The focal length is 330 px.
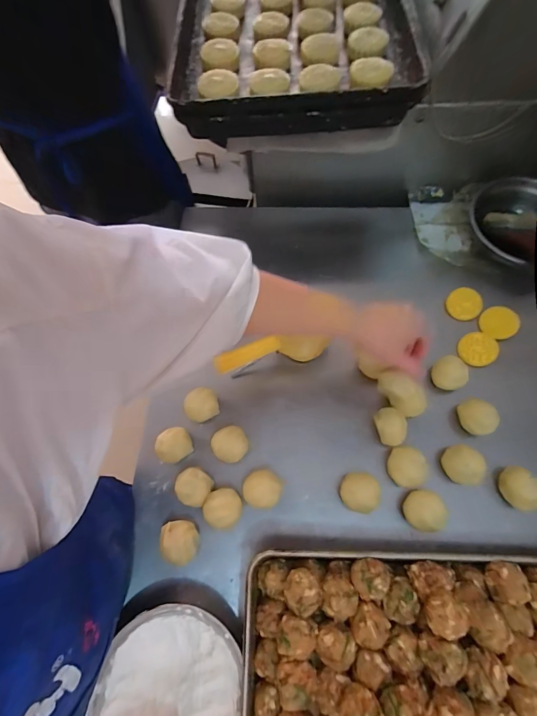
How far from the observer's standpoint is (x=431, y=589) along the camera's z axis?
1.268 feet

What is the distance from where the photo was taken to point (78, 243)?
215 mm

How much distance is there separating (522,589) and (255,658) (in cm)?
32.6

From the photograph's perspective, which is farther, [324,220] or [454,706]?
[324,220]

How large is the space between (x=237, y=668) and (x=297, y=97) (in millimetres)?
779

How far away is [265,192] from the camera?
75.1cm

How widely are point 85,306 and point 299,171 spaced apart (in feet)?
2.00

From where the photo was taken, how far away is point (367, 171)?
0.69 metres

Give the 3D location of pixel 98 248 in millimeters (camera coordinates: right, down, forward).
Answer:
(-117, -75, 225)

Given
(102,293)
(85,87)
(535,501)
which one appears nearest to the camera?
(102,293)

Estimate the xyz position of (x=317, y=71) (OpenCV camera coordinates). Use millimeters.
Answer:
(83, -480, 549)

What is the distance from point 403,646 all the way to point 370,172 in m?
0.79

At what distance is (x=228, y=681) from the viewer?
1.294ft

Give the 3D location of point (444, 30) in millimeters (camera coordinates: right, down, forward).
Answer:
(281, -521, 523)

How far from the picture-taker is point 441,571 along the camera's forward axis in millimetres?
401

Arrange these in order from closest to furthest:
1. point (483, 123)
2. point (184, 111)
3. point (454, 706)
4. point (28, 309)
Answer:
point (28, 309) → point (454, 706) → point (184, 111) → point (483, 123)

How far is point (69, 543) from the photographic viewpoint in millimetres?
272

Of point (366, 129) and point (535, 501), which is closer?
point (535, 501)

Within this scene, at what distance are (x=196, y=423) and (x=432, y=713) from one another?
1.444 ft

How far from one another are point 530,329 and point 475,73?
49.7cm

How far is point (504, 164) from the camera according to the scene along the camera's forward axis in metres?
0.65

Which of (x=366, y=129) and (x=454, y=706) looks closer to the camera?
(x=454, y=706)

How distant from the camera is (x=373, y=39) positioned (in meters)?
0.57
